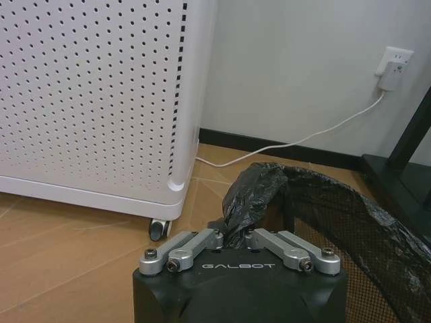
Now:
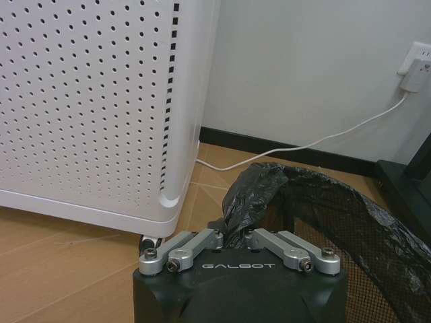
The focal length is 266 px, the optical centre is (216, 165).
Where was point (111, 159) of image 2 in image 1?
[126, 147]
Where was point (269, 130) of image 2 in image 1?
[261, 130]
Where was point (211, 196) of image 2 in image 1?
[210, 189]
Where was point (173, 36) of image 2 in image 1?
[180, 40]
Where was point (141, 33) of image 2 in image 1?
[155, 39]
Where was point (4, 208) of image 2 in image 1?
[23, 201]
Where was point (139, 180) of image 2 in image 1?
[150, 165]
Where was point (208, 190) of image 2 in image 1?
[208, 184]
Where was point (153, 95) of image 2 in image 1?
[163, 90]
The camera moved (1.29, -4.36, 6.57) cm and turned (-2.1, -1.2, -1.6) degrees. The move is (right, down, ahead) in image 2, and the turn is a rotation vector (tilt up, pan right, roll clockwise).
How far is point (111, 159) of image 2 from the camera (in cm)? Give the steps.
Match in image 1: (126, 147)
Lens distortion: small
Without the rotation = (126, 147) rotated by (2.1, 1.2, 1.6) degrees = (133, 135)
Parallax in y = 135 - 159 = -24 px
Pixels from centre = 135 - 165 = -30 px
Depth = (focal length * move down - pixels from centre * move ahead) / parallax = (266 * (-4.36) - (-30) * 6.57) / (-24) = (-1159.76 - (-197.1)) / (-24) = -962.66 / (-24) = 40.1 cm
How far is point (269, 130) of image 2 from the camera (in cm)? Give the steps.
Match in image 1: (261, 130)
Lens distortion: small
Without the rotation = (261, 130) rotated by (2.1, 1.2, 1.6) degrees = (268, 121)
Parallax in y = 121 - 130 = -9 px, too small to triangulate
Depth ~ 89.8 cm
